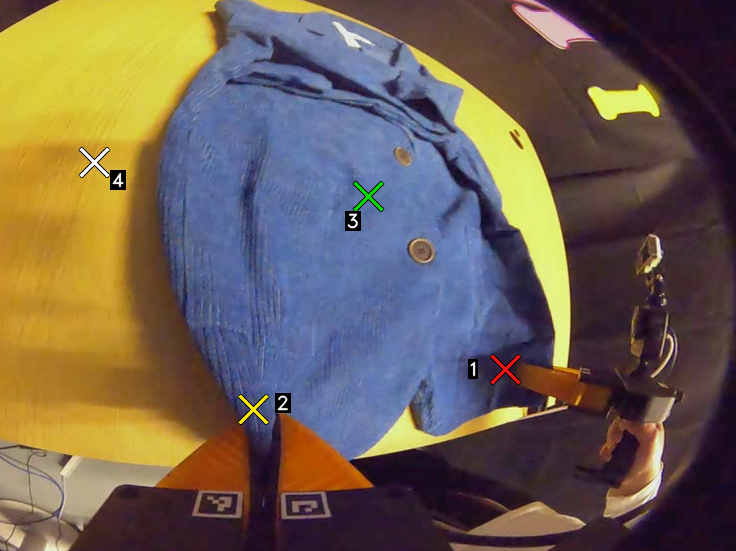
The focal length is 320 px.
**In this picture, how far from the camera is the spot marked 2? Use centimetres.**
Its depth is about 12.0 cm.

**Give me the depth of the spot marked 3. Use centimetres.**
Looks like 24.4 cm.

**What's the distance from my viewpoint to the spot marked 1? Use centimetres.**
31.7 cm from the camera.

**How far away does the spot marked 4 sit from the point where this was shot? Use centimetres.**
Looks like 12.8 cm.

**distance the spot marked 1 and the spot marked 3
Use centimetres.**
About 24.8 cm.

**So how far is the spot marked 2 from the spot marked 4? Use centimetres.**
Approximately 18.8 cm.

